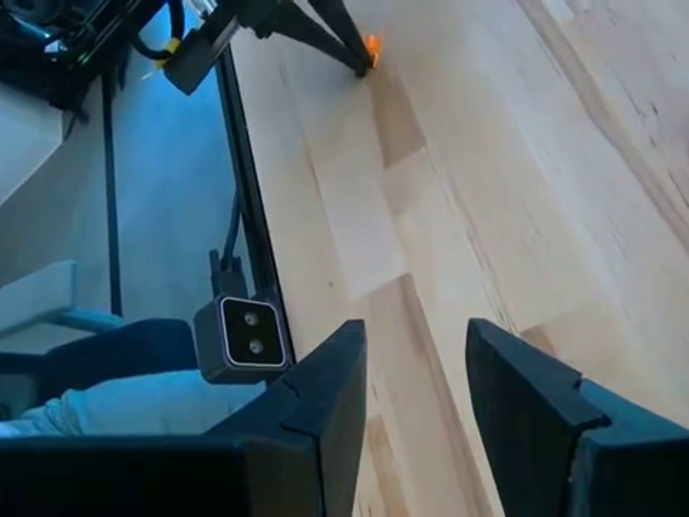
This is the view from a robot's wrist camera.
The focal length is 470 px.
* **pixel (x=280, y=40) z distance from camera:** 0.393 metres.
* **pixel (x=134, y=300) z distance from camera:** 1.877 metres.
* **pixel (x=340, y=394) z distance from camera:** 0.069 metres.
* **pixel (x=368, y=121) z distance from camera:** 0.315 metres.
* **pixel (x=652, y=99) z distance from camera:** 0.212 metres.
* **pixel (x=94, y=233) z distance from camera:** 2.207 metres.
